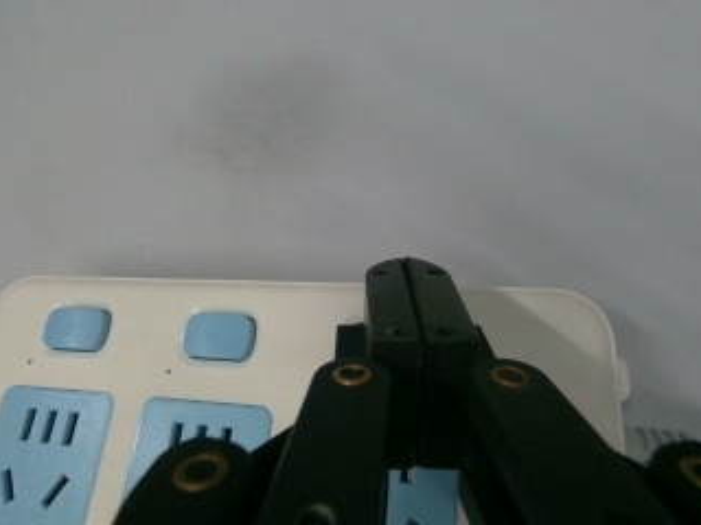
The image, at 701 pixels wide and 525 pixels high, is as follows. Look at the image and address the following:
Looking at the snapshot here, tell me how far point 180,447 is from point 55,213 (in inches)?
6.31

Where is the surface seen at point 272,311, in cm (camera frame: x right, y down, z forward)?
(-1.9, 1.2, 11.9)

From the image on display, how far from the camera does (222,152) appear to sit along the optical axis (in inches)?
6.95

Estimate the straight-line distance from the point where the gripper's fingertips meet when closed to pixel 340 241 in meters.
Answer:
0.045

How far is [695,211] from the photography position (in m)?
0.131

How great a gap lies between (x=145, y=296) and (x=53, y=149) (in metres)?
0.110

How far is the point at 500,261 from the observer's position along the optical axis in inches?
5.47

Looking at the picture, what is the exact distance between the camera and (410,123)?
0.534 ft

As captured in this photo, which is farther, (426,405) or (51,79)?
(51,79)

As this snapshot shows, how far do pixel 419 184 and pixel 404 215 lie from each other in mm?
12

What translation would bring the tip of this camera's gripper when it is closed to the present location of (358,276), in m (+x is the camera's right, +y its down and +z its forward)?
(-0.007, -0.002, 0.035)

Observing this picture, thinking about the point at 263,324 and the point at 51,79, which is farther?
the point at 51,79

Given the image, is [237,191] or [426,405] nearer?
[426,405]

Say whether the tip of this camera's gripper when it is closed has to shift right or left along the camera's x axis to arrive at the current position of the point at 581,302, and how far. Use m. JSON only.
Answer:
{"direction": "right", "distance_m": 0.042}

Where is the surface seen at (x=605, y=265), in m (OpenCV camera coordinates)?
(0.071, 0.001, 0.132)

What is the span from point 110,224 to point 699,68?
0.672 ft

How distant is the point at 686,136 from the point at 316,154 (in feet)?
0.377

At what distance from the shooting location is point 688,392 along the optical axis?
4.63 inches

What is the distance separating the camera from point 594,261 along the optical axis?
133 mm

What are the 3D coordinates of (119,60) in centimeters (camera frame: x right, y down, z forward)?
(-10.1, -8.8, 20.7)

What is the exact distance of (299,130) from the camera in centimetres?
17.2

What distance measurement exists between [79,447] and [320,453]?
9.1 centimetres

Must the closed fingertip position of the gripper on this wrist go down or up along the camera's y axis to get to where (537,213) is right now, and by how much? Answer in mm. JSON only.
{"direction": "up", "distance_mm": 21}

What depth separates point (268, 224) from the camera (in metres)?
0.161

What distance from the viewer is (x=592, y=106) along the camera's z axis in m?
0.150

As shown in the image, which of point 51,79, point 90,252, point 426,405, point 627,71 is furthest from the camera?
point 51,79

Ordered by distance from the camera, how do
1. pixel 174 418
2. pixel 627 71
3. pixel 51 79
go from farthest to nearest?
1. pixel 51 79
2. pixel 627 71
3. pixel 174 418
